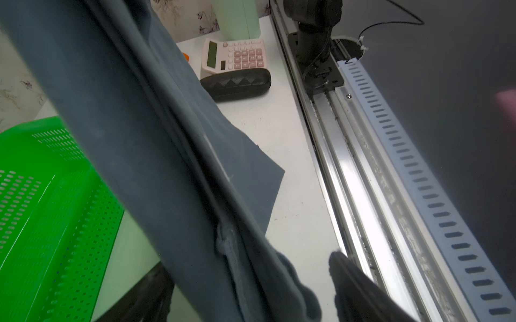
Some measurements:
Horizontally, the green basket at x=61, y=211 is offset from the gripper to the left.
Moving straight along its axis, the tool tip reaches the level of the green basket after 0.189 meters.
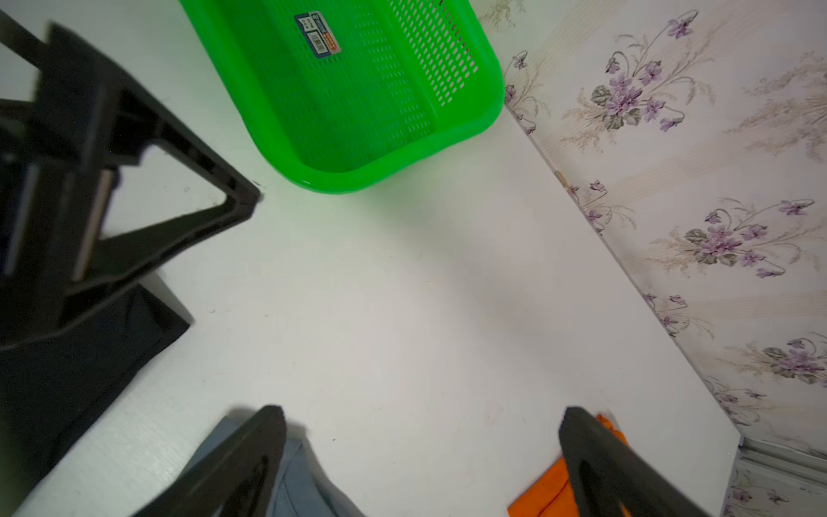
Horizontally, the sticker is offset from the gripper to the left.
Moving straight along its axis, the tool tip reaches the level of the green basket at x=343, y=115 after 0.318 meters.
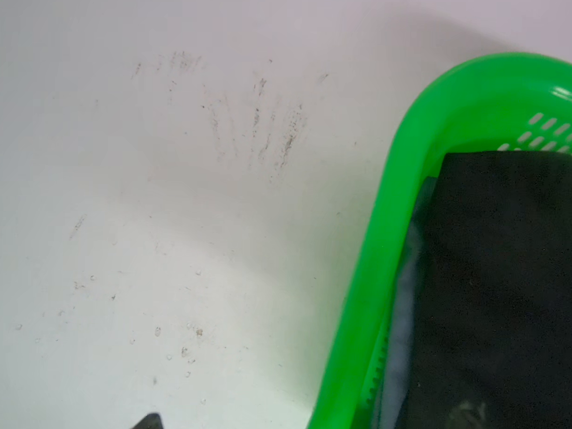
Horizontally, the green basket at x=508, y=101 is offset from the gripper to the right.
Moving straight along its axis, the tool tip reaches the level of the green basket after 0.102 meters.
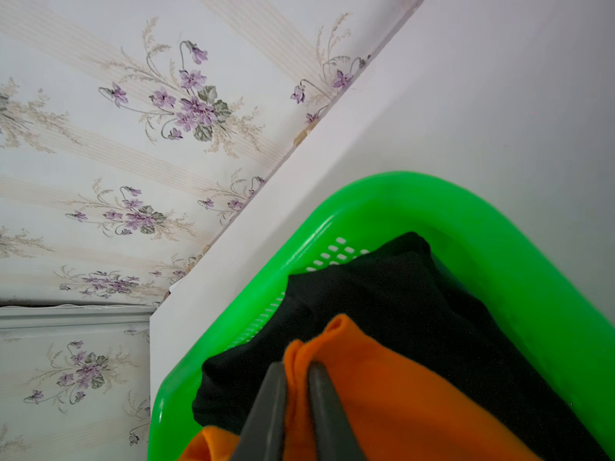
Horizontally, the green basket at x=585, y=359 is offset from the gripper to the right.
